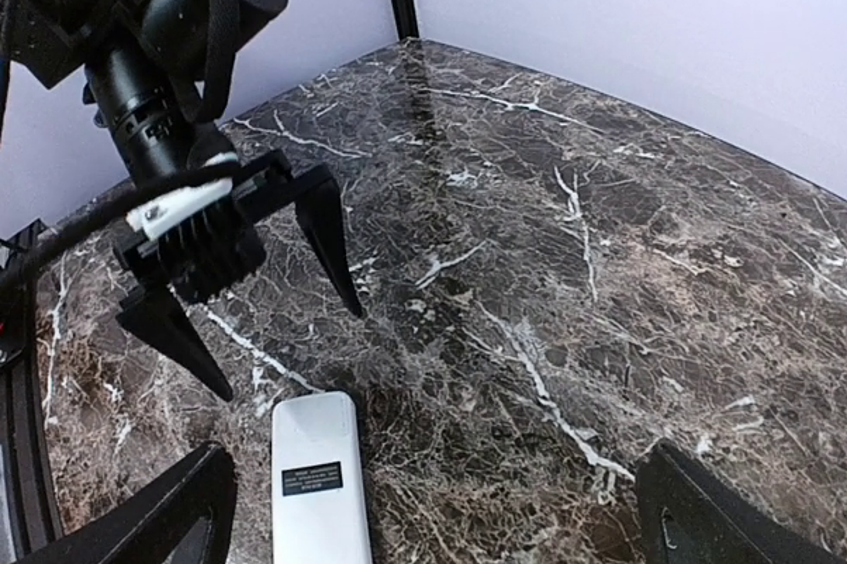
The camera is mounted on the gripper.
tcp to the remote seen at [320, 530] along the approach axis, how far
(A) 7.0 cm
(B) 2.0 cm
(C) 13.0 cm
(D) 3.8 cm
(A) 7.0 cm
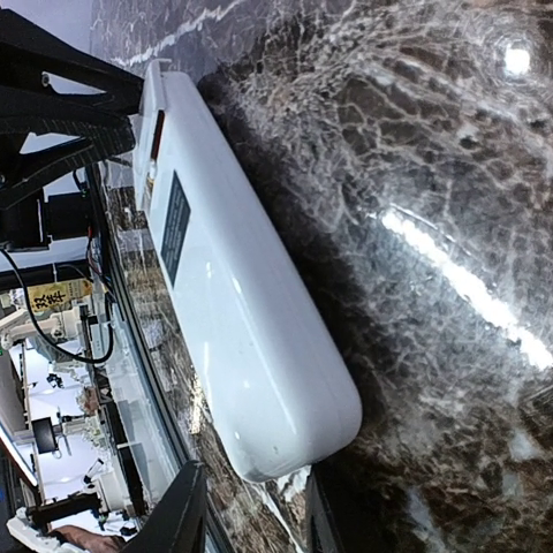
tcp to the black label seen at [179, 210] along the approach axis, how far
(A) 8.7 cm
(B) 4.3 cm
(B) 4.3 cm
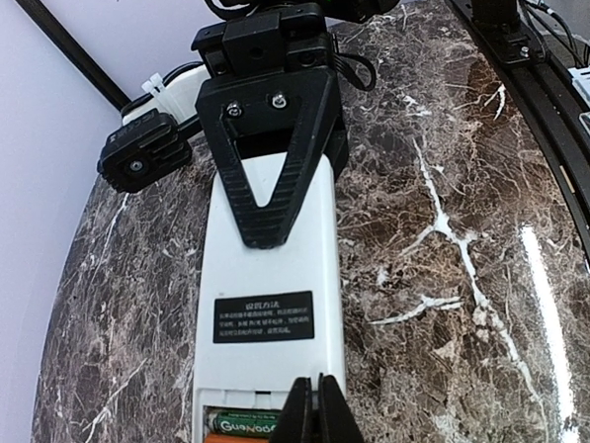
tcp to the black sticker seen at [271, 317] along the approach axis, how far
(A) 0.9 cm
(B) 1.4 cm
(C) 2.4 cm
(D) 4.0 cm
(C) 2.4 cm
